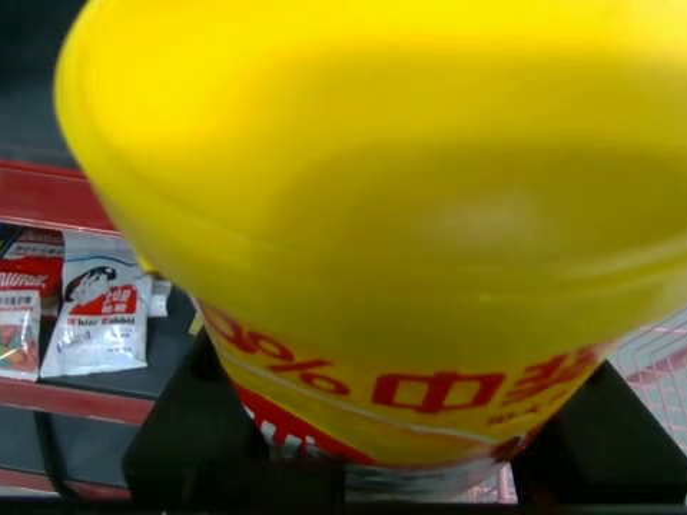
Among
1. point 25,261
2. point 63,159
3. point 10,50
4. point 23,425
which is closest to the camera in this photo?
point 63,159

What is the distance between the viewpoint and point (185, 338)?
661 mm

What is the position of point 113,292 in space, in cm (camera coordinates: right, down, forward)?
(-32.2, 4.9, 64.9)

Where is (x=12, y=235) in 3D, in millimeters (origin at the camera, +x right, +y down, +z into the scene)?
(-525, -35, 731)

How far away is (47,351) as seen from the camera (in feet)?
2.051

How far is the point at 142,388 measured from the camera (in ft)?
2.028

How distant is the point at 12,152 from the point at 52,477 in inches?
34.52

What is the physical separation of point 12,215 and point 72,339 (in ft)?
1.319

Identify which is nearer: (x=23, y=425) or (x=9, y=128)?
(x=9, y=128)

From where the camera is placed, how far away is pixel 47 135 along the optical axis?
28.0 cm

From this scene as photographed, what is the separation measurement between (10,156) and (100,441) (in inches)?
33.85

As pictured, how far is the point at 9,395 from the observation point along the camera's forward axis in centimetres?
62.6

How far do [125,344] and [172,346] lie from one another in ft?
0.200

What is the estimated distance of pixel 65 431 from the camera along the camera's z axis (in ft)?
3.124

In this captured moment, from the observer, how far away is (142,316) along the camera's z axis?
644 mm

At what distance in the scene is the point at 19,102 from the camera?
29.7 centimetres

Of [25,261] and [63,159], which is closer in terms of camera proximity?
[63,159]

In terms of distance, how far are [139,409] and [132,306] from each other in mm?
139

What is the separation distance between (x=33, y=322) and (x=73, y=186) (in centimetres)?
46.6

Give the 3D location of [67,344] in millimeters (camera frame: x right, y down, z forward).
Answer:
(-372, 117, 624)

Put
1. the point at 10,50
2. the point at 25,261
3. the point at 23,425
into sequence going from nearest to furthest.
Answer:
the point at 10,50 < the point at 25,261 < the point at 23,425

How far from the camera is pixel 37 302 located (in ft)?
2.090
